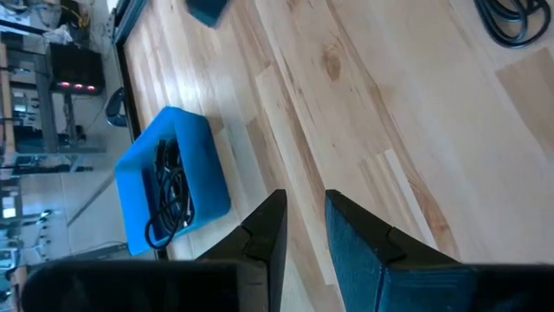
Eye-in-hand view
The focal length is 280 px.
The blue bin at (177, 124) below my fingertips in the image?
No
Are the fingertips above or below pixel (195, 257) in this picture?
Above
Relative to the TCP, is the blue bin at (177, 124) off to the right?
No
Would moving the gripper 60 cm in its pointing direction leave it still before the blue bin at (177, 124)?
No
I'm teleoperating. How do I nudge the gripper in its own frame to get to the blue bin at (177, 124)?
Left: 16.0 cm, then down: 3.8 cm, then forward: 30.7 cm
